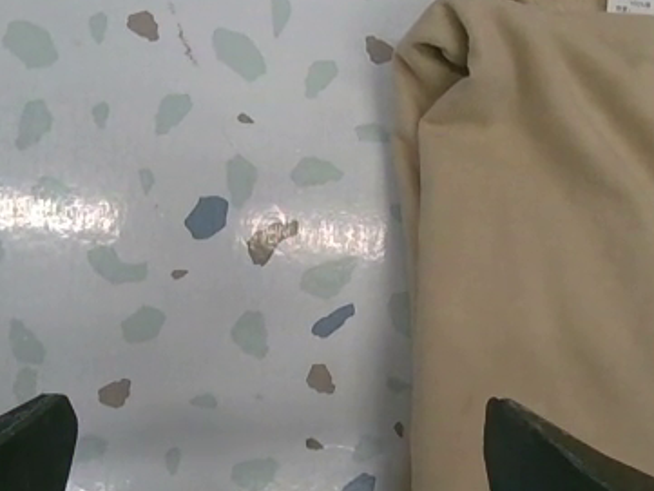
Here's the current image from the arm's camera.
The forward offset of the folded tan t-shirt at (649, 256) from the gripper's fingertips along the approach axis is 8.2 cm.
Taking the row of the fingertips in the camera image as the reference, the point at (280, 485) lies below it.
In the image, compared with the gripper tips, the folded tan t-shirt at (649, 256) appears higher.
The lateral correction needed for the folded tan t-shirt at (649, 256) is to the right.
